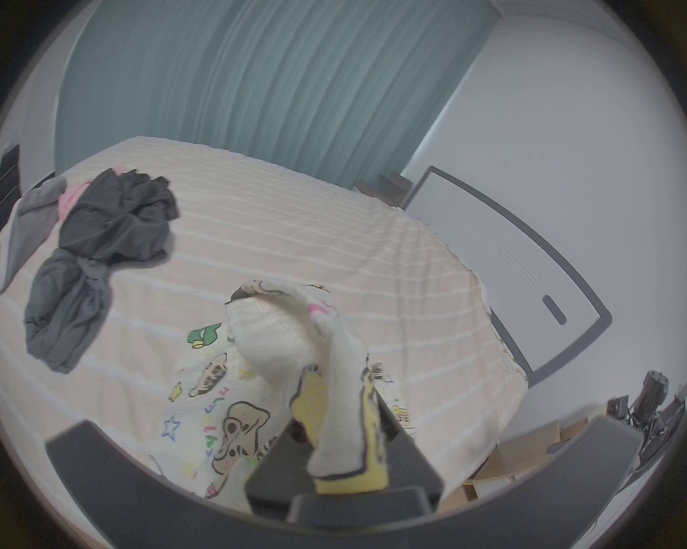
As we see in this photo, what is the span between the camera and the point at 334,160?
4.549 feet

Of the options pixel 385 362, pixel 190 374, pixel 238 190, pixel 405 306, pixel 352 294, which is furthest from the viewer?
pixel 238 190

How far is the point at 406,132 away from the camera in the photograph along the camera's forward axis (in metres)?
1.317

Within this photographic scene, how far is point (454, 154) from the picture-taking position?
3.524 ft

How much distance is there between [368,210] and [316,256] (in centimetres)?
64.0

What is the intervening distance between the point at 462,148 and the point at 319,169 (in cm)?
111.7

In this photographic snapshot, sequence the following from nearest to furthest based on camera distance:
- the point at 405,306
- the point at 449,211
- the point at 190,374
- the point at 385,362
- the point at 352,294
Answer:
the point at 190,374 < the point at 385,362 < the point at 352,294 < the point at 405,306 < the point at 449,211

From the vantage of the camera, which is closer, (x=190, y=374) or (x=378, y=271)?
(x=190, y=374)

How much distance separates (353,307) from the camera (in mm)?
405

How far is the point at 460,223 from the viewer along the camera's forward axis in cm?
100.8

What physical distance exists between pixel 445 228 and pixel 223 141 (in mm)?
1664

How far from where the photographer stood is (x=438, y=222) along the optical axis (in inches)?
45.44

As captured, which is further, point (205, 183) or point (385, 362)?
point (205, 183)

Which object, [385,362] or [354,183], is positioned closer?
[385,362]

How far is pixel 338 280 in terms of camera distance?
17.79 inches

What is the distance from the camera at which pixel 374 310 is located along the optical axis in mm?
430

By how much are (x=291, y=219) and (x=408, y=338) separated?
0.483 m

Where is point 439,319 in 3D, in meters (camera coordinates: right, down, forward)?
(0.294, 0.138, 0.517)

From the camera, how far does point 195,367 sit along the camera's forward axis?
4.83 inches

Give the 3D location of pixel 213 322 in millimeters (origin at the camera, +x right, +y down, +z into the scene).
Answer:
(-195, 73, 242)

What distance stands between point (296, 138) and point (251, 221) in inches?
44.18

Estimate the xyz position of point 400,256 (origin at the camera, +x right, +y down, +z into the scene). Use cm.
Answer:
(22.1, -6.8, 69.7)

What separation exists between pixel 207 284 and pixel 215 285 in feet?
0.049
